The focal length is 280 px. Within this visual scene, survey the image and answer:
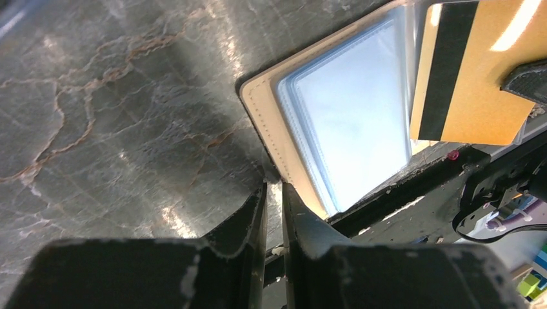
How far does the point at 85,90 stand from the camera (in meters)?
0.09

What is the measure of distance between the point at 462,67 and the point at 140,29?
0.467ft

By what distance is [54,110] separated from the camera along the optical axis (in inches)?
3.68

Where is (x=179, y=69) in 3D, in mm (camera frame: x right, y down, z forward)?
(-37, -32, 104)

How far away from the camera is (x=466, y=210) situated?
0.894 ft

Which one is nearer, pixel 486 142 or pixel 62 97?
pixel 62 97

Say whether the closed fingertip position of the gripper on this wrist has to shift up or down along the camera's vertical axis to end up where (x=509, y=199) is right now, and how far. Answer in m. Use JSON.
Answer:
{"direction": "down", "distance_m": 0.029}

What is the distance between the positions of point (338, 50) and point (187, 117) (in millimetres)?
71

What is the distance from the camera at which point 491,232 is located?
351 mm

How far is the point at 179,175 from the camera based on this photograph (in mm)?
126

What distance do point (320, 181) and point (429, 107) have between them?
0.07 m

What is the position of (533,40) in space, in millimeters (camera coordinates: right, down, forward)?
(109, -49, 118)

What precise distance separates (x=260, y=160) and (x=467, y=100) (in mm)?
113

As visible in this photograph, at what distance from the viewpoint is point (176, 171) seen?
125 millimetres

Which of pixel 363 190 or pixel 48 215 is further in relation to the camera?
pixel 363 190

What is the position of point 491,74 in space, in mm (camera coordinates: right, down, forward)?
(102, -39, 133)

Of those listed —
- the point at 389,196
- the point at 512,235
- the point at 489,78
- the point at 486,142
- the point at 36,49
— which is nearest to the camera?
the point at 36,49

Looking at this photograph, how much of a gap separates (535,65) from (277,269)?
18.4 centimetres

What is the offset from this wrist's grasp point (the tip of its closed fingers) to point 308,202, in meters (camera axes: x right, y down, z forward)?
(0.020, 0.009, 0.016)

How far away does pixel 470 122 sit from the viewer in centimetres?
15.5

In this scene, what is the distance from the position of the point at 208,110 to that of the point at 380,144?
9.8 centimetres

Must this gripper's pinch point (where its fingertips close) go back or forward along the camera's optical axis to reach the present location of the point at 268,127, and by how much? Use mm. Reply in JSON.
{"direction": "back", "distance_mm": 19}

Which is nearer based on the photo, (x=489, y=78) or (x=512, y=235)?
(x=489, y=78)

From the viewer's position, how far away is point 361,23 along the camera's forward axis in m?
0.12

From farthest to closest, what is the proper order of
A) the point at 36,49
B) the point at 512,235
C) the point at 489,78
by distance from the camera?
the point at 512,235
the point at 489,78
the point at 36,49

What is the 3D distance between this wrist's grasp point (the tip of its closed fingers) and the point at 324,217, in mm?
46

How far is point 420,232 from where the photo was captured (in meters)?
0.26
